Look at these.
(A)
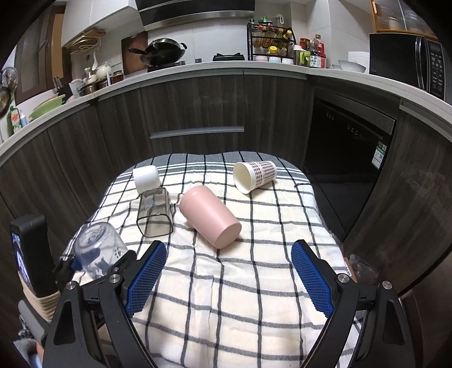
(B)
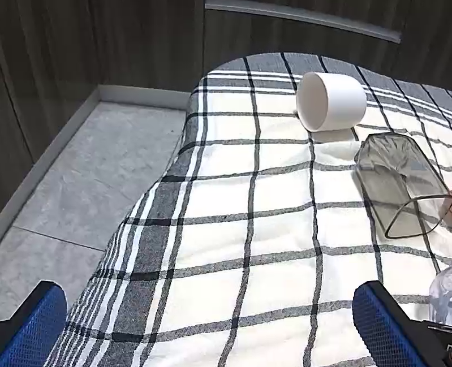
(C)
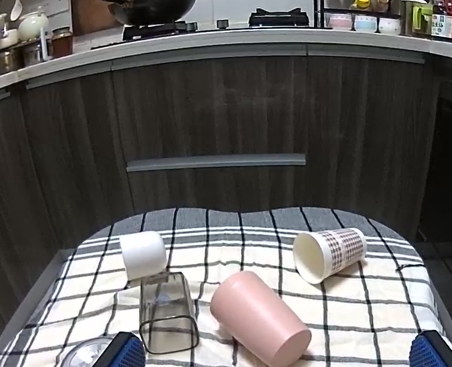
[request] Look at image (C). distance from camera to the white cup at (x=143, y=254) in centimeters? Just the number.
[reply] 50.5
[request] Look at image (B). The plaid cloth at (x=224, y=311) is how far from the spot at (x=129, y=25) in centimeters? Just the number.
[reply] 103.0
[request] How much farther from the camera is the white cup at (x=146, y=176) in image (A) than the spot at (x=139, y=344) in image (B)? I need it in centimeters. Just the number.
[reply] 18.4
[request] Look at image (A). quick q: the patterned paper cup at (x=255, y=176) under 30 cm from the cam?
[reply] No.
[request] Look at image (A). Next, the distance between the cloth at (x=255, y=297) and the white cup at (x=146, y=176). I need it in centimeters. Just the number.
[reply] 35.9
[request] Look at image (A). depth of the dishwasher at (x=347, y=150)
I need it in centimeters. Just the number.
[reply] 57.6
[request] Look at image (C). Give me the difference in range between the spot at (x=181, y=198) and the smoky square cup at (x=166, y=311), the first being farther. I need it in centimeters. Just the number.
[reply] 83.7
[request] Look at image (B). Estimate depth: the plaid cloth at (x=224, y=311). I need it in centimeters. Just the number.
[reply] 24.0
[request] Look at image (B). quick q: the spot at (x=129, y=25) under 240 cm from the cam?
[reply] Yes.
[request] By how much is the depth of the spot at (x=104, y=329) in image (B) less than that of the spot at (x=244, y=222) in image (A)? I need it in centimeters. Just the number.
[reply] 13.0
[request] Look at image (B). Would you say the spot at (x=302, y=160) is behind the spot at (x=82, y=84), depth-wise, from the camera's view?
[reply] No.
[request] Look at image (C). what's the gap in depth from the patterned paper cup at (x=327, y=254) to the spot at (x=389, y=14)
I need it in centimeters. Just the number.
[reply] 71.9
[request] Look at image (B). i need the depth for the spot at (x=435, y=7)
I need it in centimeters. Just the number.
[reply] 78.4
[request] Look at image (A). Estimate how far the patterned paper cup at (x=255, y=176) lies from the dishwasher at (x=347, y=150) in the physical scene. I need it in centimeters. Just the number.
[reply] 49.5
